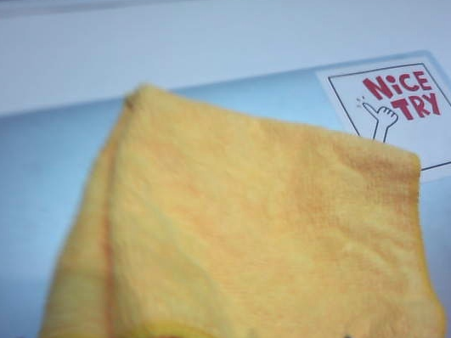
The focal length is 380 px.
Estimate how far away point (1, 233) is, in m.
0.17
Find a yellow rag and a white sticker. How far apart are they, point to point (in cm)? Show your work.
Yellow rag: pixel (239, 240), depth ≈ 18.6 cm
White sticker: pixel (397, 102), depth ≈ 24.6 cm
Difference in the image plane ≈ 13.1 cm
Depth difference = 24.6 - 18.6 = 6.0 cm
Distance = √(difference in the image plane² + depth difference²) = √(13.1² + 6.0²) = 14.4 cm
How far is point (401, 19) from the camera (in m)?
0.31
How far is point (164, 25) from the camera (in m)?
0.27
